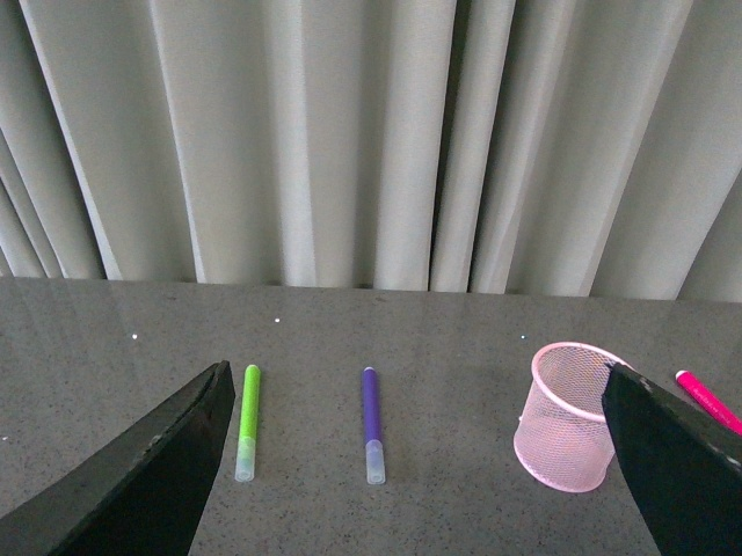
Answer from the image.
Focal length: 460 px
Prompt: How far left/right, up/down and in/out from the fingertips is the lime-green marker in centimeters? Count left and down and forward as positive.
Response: 12.2, 25.5, 23.2

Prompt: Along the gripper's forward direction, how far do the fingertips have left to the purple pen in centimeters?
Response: 24.3

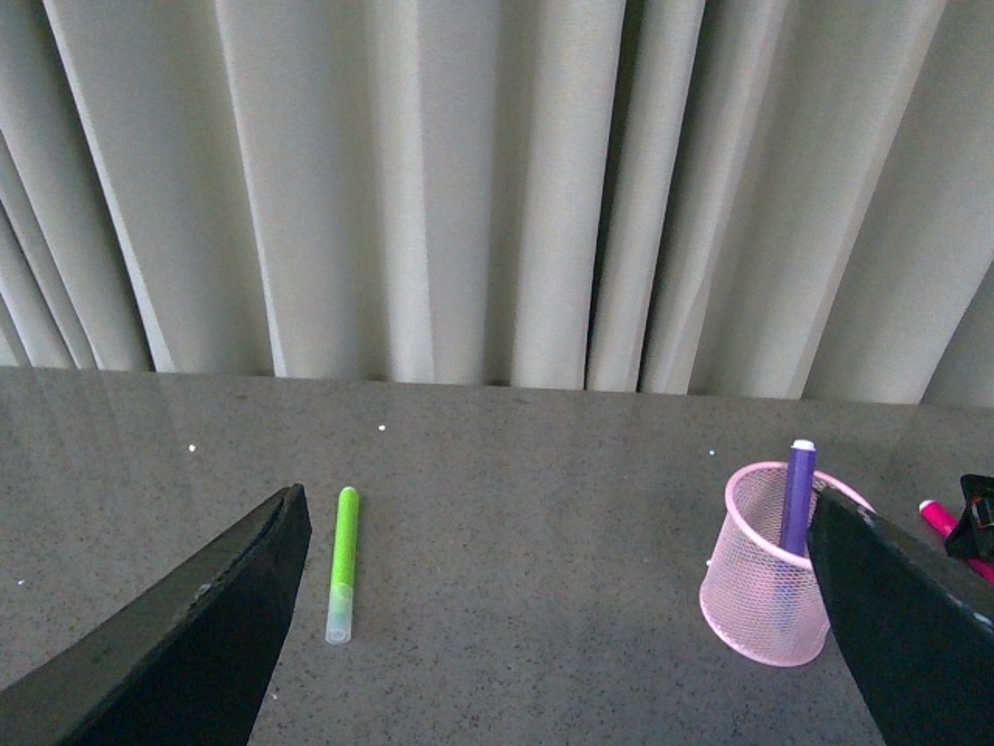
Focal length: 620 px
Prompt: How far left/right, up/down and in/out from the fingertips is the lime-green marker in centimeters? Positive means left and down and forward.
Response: 11.4, 25.4, 23.1

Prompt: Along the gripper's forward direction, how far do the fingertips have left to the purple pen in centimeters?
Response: 23.5

